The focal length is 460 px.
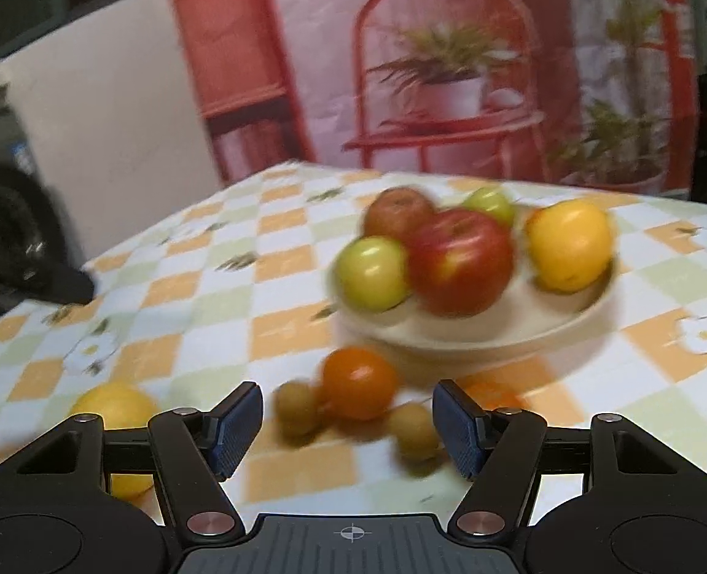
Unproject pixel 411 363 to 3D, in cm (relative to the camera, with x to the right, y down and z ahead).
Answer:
(3.3, 4.3, 25.7)

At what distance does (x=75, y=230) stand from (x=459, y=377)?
1.41 metres

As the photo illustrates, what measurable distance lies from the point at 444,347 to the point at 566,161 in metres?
0.96

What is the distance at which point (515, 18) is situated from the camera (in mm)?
822

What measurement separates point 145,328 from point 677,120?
1277mm

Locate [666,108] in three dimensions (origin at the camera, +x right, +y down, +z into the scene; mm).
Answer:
(815, -458, 919)

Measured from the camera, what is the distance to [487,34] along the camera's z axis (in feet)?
2.75

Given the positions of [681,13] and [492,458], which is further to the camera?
[681,13]

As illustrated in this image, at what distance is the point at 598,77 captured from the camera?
891mm

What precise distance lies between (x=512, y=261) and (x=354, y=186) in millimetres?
343

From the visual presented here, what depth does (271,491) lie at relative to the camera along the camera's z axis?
0.645ft

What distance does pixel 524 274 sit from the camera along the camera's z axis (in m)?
0.31

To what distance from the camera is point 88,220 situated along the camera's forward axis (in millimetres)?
1253

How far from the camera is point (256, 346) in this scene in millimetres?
302

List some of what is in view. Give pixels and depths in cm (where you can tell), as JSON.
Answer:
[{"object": "cream bowl", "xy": [491, 338]}, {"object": "red apple", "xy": [460, 261], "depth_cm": 24.2}, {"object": "yellow fruit", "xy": [571, 243], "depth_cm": 25.0}]

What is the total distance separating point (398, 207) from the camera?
315 mm

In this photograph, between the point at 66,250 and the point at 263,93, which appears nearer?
the point at 263,93

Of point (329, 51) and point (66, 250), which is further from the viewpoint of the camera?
point (66, 250)
